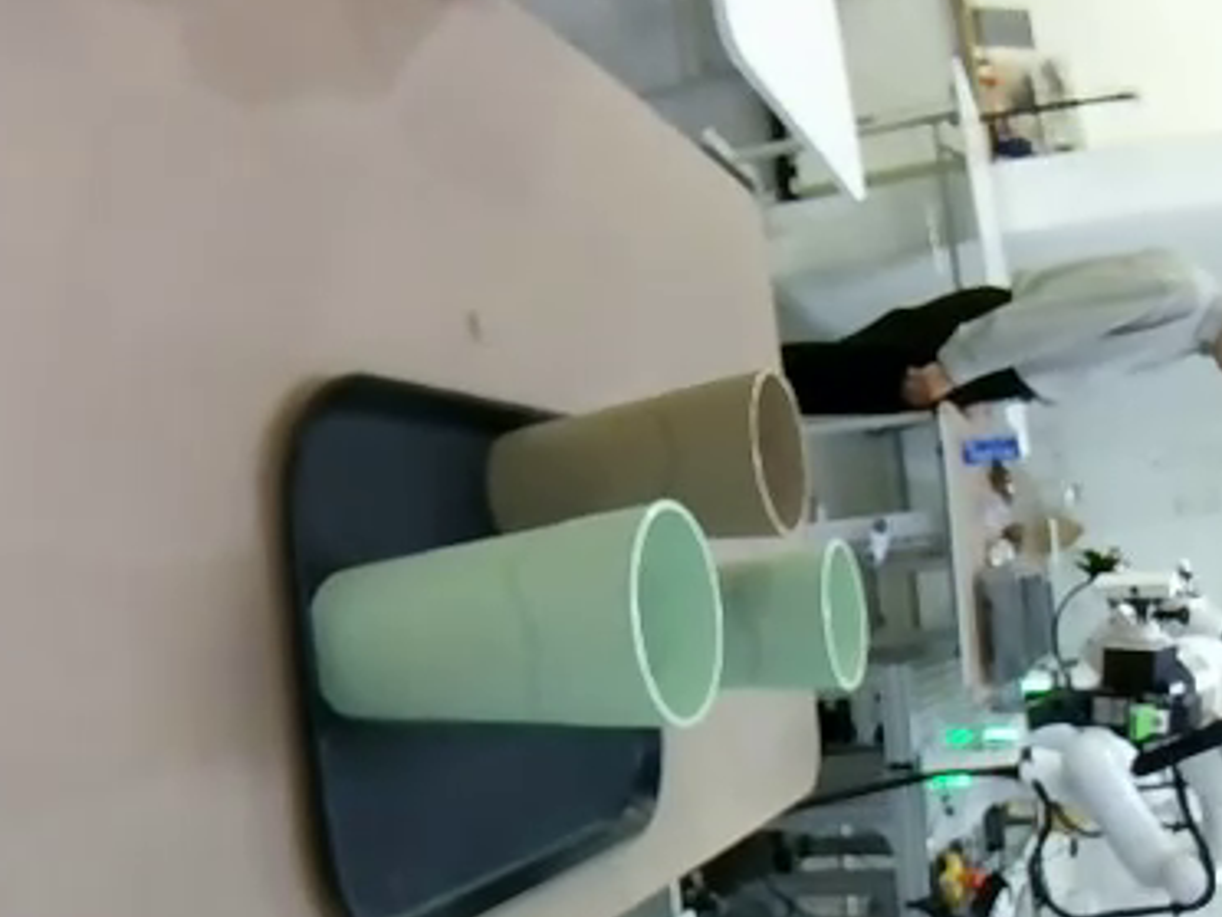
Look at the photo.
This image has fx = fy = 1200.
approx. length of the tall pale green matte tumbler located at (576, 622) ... 6.7 inches
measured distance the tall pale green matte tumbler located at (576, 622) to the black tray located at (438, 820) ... 7.3 inches
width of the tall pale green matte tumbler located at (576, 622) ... 2.8 inches
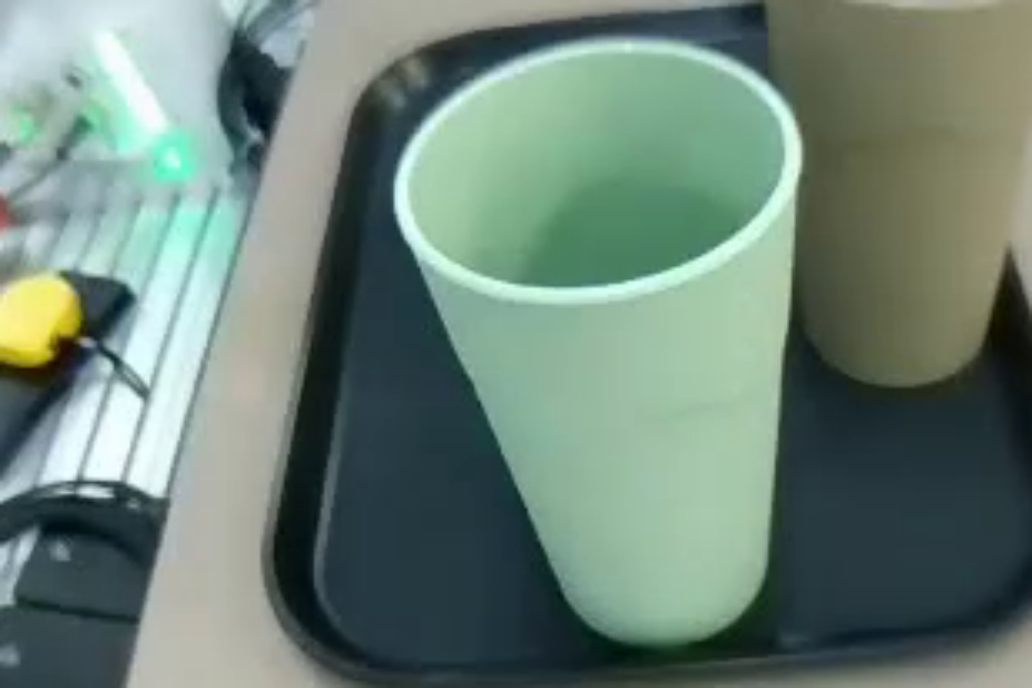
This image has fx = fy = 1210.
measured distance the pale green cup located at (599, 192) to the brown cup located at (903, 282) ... 4.3 inches
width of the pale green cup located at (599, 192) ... 3.0 inches
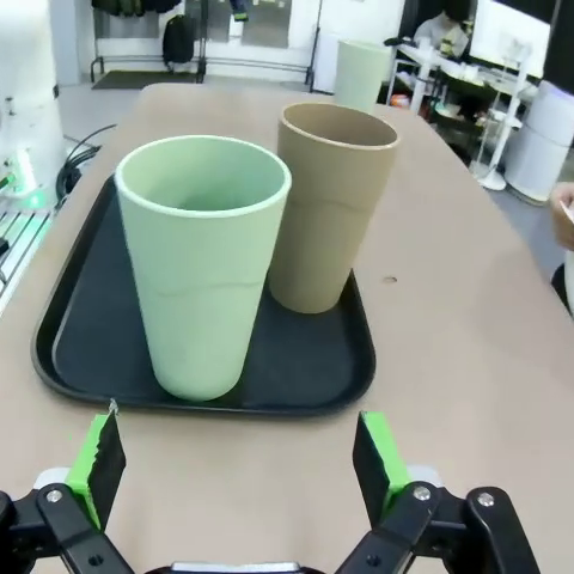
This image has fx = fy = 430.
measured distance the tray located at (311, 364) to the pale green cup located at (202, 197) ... 6.0 inches
